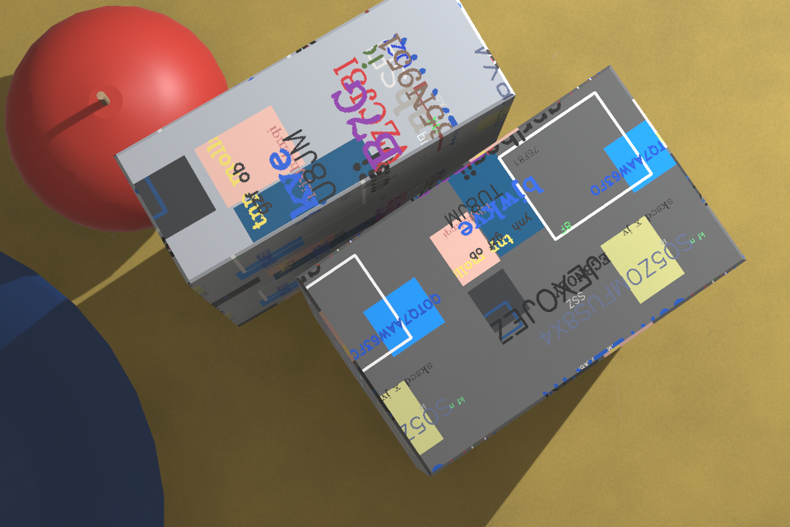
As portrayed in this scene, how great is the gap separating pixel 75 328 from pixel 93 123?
73 mm

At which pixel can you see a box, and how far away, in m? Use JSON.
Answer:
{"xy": [317, 149], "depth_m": 0.468}

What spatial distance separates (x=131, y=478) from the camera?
2.035 feet

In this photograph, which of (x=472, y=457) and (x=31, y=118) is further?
(x=472, y=457)

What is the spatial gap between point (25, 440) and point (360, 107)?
0.224 m

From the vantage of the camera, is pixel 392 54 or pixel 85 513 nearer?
pixel 392 54

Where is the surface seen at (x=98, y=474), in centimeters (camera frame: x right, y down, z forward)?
(-9.5, 6.8, 62.7)

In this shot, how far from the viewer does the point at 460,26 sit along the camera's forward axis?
1.545 ft

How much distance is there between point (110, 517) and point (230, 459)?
0.044 m

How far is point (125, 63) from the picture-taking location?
0.588m

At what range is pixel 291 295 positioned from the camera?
0.642 m

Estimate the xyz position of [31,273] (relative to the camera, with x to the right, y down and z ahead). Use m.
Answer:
(-0.116, 0.003, 0.621)

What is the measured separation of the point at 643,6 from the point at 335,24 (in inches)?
4.09

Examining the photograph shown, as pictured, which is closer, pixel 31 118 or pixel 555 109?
pixel 555 109

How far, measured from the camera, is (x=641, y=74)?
25.78 inches

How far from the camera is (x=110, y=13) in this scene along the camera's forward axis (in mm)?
601

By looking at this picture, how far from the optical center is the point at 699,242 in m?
0.489

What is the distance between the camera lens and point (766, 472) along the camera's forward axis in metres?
0.644
